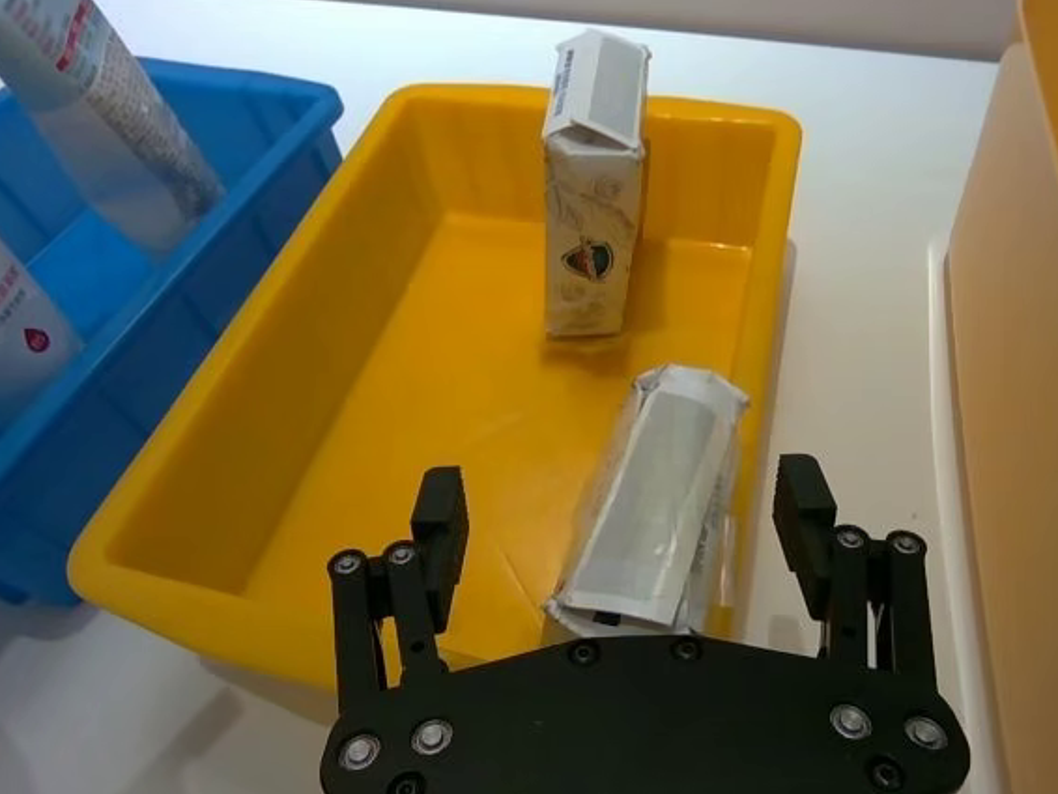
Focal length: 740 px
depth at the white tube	11 inches
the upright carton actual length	5 inches
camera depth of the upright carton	10 inches
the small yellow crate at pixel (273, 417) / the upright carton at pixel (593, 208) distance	5 inches
